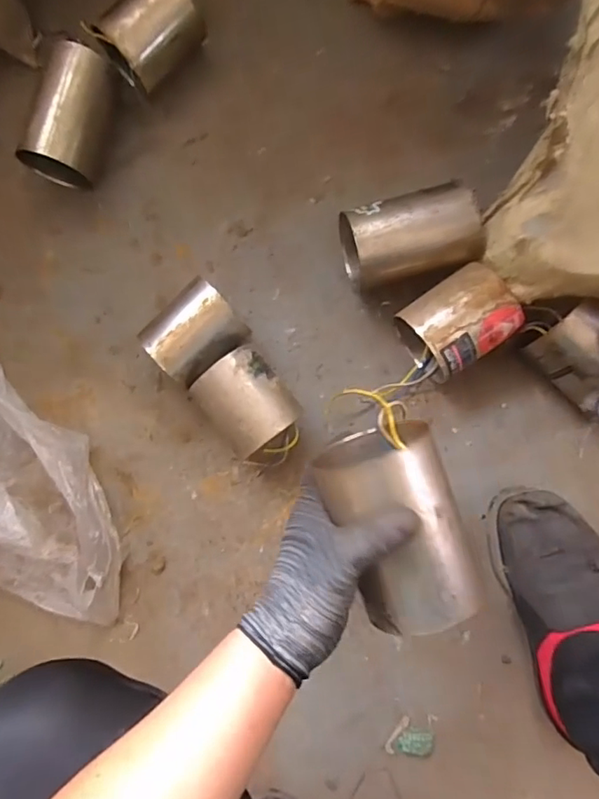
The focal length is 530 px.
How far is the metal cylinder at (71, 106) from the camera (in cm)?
63.8
